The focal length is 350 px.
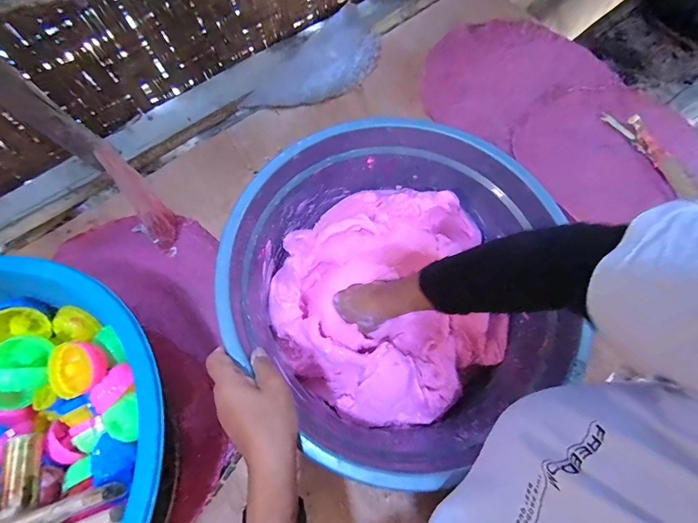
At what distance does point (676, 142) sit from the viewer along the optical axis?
610mm

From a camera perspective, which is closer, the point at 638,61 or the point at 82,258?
the point at 82,258

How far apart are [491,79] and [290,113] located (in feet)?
1.342

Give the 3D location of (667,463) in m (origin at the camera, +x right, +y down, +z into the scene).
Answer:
(0.148, 0.094, 0.161)

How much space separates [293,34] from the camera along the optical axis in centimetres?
76.1

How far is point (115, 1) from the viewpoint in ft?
1.836

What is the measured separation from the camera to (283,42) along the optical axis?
75.8 cm

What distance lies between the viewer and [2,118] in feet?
1.884

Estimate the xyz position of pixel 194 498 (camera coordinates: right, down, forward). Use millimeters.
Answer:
(-200, 306, 447)

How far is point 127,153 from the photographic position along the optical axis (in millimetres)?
666

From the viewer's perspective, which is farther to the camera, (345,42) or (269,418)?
(345,42)

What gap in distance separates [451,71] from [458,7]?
16.9 centimetres

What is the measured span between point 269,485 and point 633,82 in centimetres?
114.7

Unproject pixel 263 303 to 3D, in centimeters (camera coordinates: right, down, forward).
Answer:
(-11.7, 5.8, 47.5)

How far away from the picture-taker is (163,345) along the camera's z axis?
50.0cm

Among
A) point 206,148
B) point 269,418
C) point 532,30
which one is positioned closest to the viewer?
point 269,418

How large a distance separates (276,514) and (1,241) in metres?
0.720

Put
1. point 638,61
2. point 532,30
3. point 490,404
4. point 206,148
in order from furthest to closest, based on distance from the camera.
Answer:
point 638,61 > point 532,30 > point 206,148 > point 490,404

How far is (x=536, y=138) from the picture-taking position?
2.144 feet

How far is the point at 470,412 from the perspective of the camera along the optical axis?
1.393ft

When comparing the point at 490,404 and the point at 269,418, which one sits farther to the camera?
the point at 490,404

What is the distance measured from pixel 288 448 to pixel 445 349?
24.2 cm

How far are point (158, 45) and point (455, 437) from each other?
2.619ft
